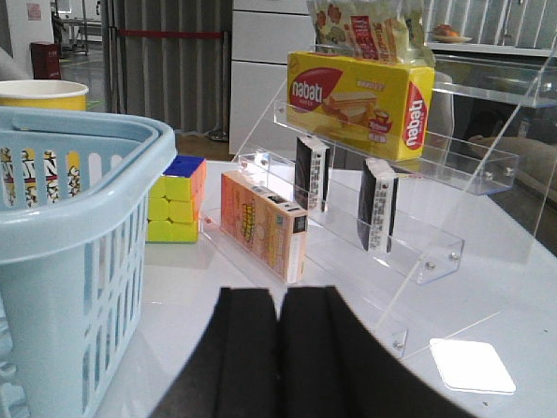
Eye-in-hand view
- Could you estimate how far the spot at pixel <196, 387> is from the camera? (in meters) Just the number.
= 0.078
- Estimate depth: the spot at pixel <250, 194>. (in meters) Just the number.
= 0.529
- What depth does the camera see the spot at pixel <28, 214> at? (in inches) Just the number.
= 7.8
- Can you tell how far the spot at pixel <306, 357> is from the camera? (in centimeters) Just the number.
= 8.9
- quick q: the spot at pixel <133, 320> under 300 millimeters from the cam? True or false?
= False
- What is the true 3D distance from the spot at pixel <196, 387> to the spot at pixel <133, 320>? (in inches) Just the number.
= 13.2
